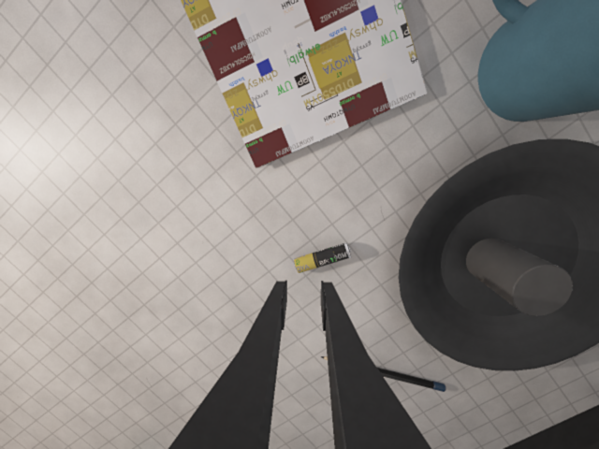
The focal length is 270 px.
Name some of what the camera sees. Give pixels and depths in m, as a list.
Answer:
- pencil (410, 379): 0.270 m
- battery (322, 257): 0.235 m
- plate (527, 215): 0.225 m
- mug (542, 60): 0.149 m
- cylinder (519, 277): 0.179 m

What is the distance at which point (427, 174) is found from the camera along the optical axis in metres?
0.23

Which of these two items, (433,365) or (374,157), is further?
(433,365)

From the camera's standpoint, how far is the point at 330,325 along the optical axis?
0.12m

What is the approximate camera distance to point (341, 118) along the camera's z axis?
210 mm

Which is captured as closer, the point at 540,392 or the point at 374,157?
the point at 374,157

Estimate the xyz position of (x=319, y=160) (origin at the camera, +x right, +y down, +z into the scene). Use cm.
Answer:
(1.7, -5.5, 22.7)

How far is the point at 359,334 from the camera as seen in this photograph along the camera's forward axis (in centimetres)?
26.8

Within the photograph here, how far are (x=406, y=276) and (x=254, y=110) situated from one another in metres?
0.18

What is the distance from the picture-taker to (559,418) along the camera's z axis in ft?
0.92

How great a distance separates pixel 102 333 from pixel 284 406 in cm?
21.2

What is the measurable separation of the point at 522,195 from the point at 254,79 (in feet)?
0.78

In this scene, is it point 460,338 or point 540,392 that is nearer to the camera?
point 460,338

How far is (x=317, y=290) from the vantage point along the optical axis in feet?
0.85

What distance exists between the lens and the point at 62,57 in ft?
0.72

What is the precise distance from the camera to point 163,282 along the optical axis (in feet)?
0.87

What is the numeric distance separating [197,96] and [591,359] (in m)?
0.44

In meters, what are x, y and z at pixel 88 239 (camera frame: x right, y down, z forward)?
(-0.204, 0.015, 0.259)
